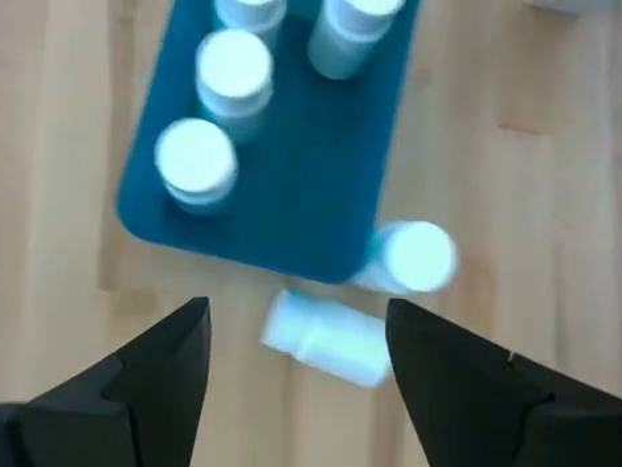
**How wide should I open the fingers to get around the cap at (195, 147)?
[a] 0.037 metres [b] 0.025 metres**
a

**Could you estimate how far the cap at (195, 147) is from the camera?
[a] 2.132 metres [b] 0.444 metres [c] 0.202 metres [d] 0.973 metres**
c

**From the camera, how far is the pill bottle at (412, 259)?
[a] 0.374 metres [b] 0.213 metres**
b

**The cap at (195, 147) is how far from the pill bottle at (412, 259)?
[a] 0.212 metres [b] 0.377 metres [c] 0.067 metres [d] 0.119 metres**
d

